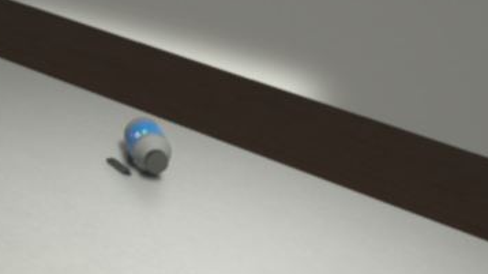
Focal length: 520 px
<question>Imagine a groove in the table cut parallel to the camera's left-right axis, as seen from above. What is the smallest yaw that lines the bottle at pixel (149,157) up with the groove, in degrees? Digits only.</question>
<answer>68</answer>
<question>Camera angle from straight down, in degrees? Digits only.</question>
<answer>74</answer>
